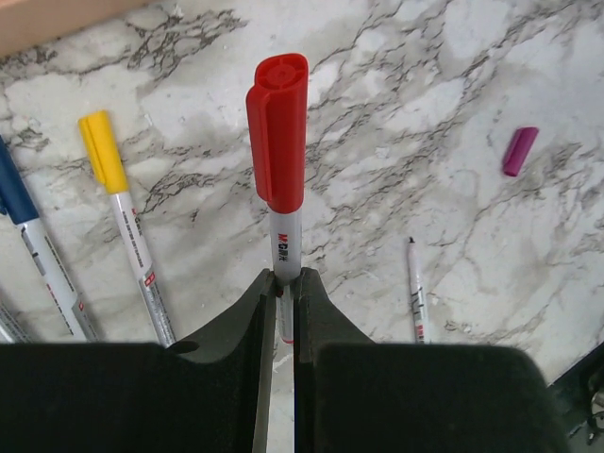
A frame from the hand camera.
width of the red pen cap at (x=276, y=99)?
1.2 cm
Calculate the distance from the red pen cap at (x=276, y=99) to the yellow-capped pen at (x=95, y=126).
14.4 cm
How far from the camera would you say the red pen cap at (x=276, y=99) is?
7.5 cm
